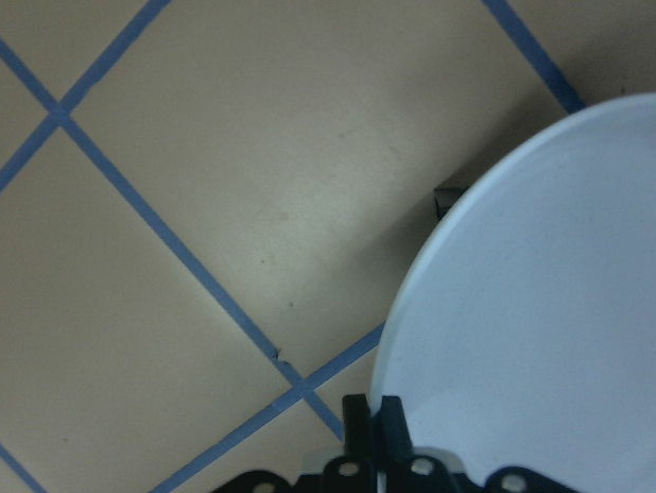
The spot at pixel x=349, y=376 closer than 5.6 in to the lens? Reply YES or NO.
NO
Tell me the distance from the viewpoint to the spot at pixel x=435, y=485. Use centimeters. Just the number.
10.7
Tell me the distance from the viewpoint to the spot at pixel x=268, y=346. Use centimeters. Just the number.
36.0
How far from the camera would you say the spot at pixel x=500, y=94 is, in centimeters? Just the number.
28.9
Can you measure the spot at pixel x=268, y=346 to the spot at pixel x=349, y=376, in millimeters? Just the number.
63
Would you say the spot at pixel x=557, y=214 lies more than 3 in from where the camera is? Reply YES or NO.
YES
